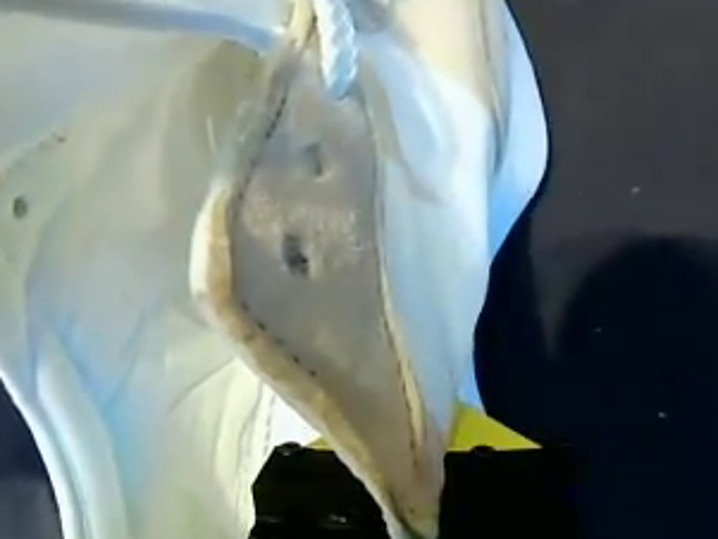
**Find the distance between the surface at x=566, y=27 and the camera. Use mm. Leave out the unit.**
144

**please estimate depth for the surface at x=678, y=151
Use mm. Leave out the unit.**
125

**What is the distance between the camera and the surface at x=702, y=430 (mm)? Leave out the unit.**
114

**So how far away from us is the surface at x=650, y=242 in this picture (mm)? Leave out the unit.**
127

**Work out how far the surface at x=535, y=237 is from the camera's viewpoint. Use mm. Leave out the unit.**
143

**Measure the straight-line distance from the surface at x=702, y=430 to the surface at x=623, y=492. Use mm. Leave out the unit.**
29

